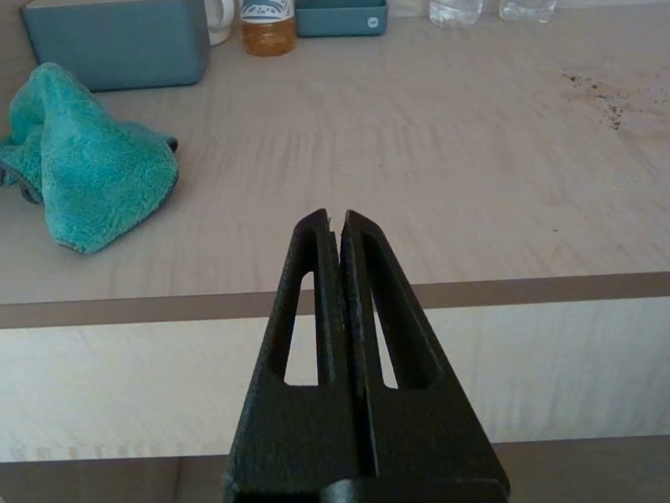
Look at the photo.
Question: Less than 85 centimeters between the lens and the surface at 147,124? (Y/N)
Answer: Y.

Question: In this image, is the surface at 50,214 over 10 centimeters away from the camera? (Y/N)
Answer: Y.

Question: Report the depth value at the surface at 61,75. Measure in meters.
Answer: 0.336 meters.

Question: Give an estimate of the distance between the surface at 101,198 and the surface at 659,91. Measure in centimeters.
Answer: 49.1 centimeters.

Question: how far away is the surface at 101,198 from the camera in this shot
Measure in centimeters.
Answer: 32.1 centimeters.

